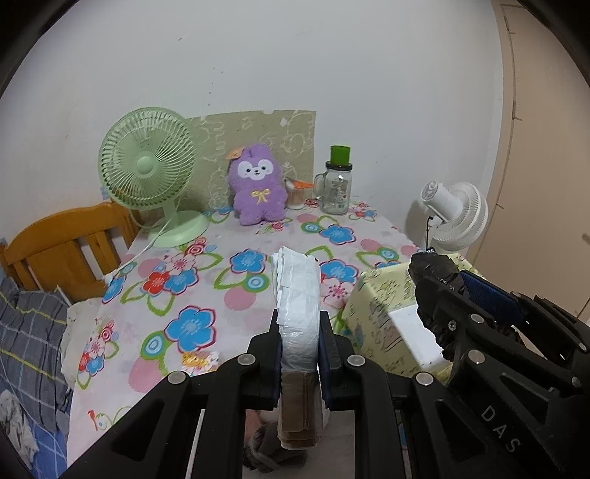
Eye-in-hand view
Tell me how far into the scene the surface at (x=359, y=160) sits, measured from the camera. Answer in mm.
Approx. 687 mm
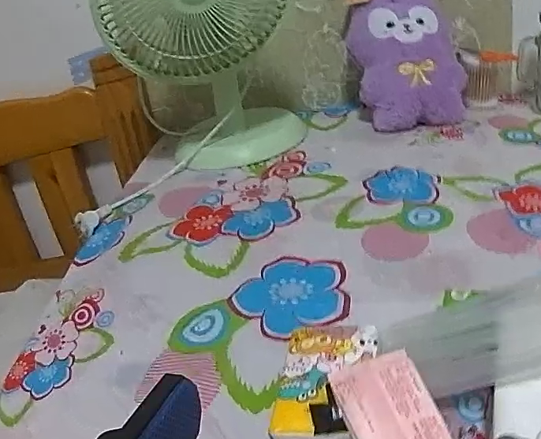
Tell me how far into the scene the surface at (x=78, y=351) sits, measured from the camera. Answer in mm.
Approx. 328 mm
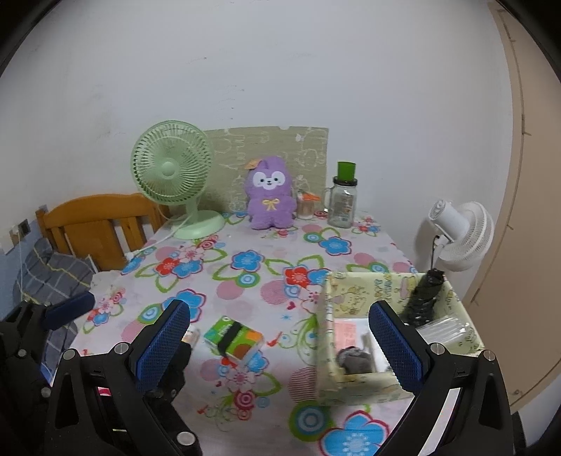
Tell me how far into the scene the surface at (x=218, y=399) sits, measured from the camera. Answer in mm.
Approx. 210 mm
